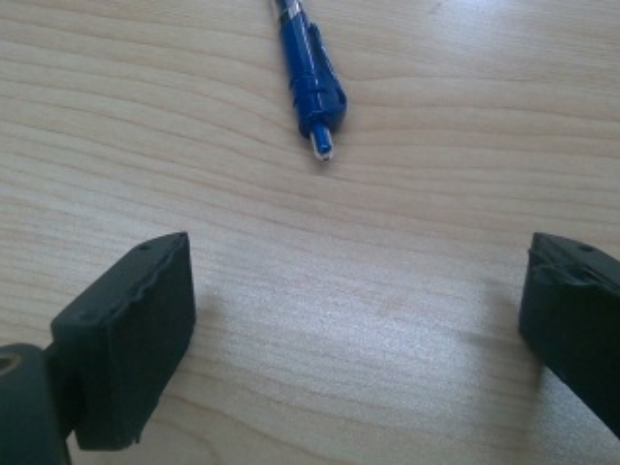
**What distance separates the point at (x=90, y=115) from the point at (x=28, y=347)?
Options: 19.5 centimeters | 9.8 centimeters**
9.8 centimeters

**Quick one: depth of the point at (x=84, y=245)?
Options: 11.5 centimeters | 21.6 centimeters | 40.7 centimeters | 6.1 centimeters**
11.5 centimeters

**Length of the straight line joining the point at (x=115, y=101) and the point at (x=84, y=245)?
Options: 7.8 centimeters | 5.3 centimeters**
5.3 centimeters

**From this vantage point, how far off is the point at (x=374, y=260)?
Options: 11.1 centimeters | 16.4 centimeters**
11.1 centimeters

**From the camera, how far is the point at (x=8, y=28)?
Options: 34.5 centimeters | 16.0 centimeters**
16.0 centimeters

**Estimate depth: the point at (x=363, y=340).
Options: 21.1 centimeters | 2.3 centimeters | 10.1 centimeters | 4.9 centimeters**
10.1 centimeters

